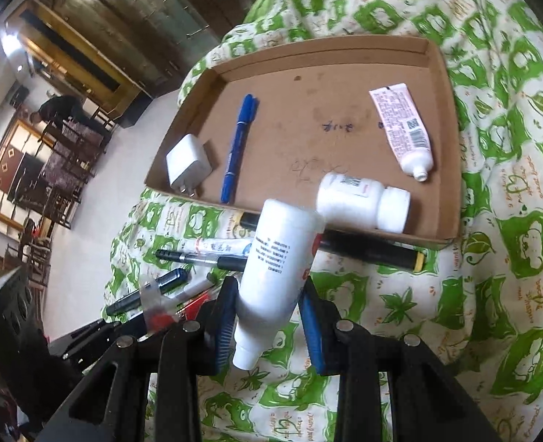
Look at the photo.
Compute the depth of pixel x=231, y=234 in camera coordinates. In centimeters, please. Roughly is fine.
20
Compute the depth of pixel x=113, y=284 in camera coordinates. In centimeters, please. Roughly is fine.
24
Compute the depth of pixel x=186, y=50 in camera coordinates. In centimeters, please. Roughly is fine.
130
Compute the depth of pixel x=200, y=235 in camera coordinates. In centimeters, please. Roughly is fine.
22
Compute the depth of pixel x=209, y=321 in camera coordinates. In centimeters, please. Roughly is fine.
8
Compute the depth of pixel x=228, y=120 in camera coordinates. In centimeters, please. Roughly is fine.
26
